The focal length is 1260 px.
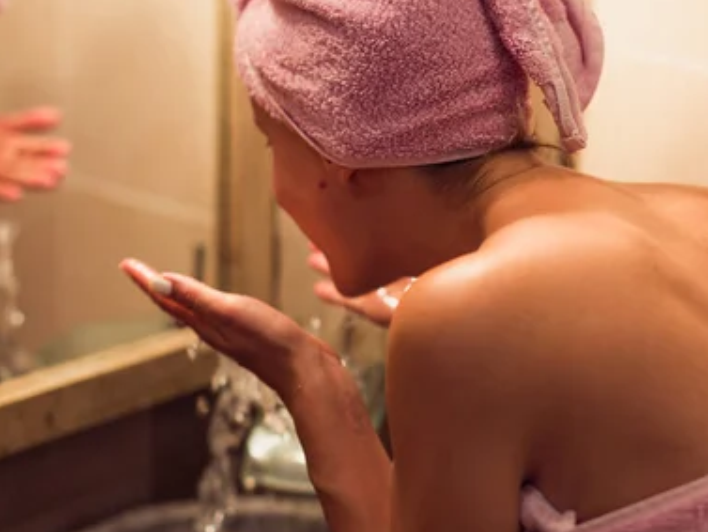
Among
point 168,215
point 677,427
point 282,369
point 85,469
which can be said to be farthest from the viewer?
point 168,215

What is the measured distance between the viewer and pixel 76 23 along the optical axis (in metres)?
1.41

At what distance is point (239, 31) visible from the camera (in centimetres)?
82

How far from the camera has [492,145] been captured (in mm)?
762

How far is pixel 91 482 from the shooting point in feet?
3.75

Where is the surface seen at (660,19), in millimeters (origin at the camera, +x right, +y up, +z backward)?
(236, 190, -976)

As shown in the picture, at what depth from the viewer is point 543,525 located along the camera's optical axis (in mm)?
695

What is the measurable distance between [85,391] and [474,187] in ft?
1.57

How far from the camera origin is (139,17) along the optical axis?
4.44 ft

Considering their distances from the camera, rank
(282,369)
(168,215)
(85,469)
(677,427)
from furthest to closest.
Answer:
(168,215), (85,469), (282,369), (677,427)

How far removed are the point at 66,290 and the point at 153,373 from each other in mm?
268

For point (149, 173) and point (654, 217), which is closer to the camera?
point (654, 217)

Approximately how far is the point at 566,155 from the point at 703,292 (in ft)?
0.68

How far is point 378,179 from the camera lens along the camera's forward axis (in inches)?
31.0

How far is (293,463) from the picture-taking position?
1.10 m

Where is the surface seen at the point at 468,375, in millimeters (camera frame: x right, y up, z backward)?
(61, -58, -671)

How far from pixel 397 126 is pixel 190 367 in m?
0.52

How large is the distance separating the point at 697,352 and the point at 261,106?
317mm

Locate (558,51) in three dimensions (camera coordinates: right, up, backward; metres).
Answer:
(0.12, 0.13, -0.75)

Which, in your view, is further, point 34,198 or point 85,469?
point 34,198

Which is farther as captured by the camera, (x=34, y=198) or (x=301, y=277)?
(x=34, y=198)

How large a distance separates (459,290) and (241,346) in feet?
0.67

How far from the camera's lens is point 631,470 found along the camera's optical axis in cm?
68
